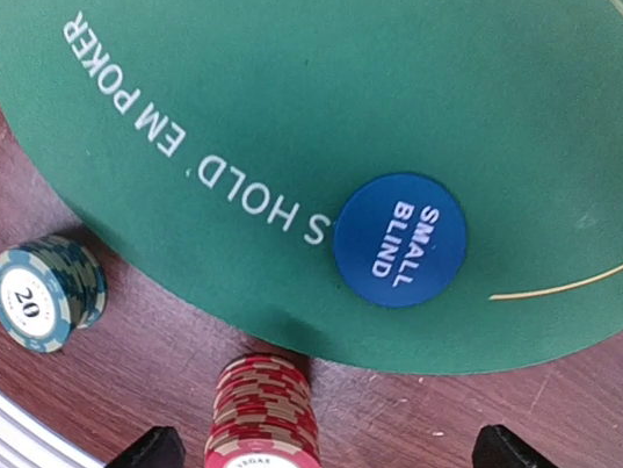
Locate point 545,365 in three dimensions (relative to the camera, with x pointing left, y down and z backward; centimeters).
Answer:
(-11.1, 6.2, -15.7)

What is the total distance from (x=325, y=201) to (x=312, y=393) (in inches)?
3.18

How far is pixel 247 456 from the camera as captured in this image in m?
0.108

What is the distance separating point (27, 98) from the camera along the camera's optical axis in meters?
0.124

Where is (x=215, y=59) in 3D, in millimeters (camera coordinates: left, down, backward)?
(33, -60, -124)

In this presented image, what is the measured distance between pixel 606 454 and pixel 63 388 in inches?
12.71

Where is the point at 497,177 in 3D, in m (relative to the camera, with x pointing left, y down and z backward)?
(-0.069, -0.022, -0.135)

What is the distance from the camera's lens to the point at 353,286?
140mm

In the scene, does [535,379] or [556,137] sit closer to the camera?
[556,137]

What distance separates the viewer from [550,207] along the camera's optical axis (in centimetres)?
13.7

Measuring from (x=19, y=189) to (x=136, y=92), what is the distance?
69mm

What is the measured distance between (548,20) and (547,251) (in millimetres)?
94

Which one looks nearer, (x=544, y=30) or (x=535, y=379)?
(x=544, y=30)

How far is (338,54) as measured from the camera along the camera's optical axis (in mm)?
124

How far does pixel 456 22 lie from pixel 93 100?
0.135 metres

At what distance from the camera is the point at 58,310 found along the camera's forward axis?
0.114 metres

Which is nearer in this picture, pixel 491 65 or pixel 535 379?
pixel 491 65

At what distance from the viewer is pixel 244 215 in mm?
137

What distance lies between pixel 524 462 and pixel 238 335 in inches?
4.45

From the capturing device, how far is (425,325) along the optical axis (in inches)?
5.83

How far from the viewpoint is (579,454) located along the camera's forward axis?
0.175 m
